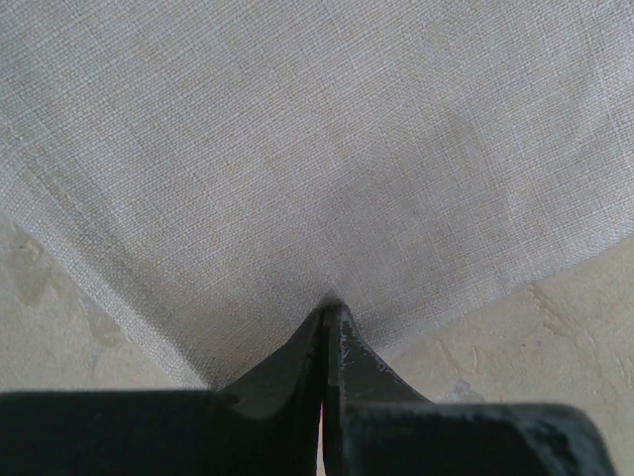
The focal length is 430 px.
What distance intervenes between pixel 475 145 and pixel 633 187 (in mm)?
57

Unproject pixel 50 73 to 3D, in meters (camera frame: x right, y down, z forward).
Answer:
(-0.069, -0.043, 0.116)

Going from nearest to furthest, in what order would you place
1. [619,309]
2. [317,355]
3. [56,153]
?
1. [317,355]
2. [56,153]
3. [619,309]

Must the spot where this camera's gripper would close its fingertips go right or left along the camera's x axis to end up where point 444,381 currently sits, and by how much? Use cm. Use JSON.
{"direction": "right", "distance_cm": 4.6}

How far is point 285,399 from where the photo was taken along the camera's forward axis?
2.89 inches

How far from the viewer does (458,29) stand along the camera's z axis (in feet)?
0.37

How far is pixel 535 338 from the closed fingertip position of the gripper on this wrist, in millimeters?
82

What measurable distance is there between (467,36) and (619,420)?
0.18 metres

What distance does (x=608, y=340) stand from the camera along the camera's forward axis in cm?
16.0

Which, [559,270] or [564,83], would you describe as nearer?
[564,83]

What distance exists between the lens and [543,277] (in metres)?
0.15

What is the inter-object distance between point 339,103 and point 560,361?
135mm

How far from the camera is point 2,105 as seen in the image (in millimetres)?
119

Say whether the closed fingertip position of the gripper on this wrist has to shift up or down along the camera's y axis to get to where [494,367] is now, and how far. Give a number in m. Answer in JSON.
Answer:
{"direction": "down", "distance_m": 0.025}

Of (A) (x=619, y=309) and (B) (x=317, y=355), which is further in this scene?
(A) (x=619, y=309)

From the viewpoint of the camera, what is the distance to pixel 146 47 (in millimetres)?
114

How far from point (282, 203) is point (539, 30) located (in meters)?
0.09

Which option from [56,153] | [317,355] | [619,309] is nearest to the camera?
[317,355]

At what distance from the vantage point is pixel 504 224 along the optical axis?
0.445 feet

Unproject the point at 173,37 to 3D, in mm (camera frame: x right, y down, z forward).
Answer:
(-37, -52, 113)

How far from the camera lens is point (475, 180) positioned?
130 millimetres

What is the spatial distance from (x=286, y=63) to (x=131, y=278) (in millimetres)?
83

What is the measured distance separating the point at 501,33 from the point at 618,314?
0.12 meters

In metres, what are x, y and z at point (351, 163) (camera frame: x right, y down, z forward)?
(0.011, -0.022, 0.128)

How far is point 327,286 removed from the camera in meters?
0.14

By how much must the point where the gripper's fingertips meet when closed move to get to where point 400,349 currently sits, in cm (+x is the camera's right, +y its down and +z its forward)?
(2.7, 1.6, 1.0)

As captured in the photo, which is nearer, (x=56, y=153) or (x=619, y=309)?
(x=56, y=153)
